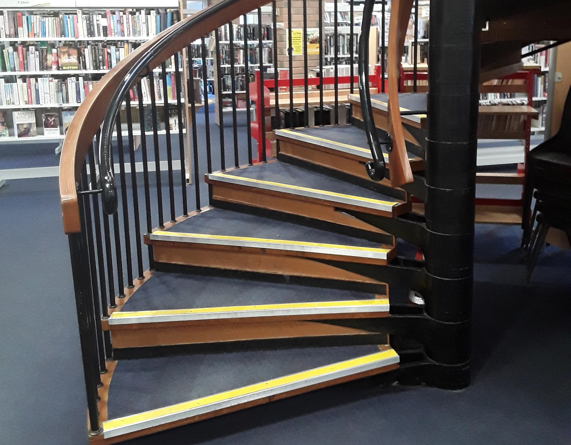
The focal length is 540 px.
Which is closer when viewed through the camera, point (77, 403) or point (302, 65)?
point (77, 403)

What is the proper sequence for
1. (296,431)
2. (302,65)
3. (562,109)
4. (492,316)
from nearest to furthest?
1. (296,431)
2. (492,316)
3. (562,109)
4. (302,65)

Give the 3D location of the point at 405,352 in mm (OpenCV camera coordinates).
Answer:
(493, 533, 2229)

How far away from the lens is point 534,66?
147 inches

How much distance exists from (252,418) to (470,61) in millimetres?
1525

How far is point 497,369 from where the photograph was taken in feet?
7.66

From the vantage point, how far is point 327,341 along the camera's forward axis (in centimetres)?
218

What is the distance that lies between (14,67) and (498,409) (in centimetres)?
566

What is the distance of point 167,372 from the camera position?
204cm

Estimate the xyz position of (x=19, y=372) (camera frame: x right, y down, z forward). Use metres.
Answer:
(-1.16, 0.65, 2.38)

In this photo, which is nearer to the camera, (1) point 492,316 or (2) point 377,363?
(2) point 377,363

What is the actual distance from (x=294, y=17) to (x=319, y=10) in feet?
13.5

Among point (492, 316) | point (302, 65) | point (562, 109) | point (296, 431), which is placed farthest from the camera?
point (302, 65)

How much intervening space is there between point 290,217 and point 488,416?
1.17m

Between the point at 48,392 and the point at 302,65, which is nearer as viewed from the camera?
the point at 48,392

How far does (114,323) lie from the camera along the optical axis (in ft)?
6.76

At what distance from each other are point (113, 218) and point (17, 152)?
620cm

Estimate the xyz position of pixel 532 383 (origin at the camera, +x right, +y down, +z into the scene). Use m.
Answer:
(1.01, 0.66, 2.23)

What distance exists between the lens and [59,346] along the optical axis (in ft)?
8.48

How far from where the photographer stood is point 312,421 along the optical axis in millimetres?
2041

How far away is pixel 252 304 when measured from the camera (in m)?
2.14

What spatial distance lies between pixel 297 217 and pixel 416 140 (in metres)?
0.65

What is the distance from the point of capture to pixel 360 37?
6.39 feet
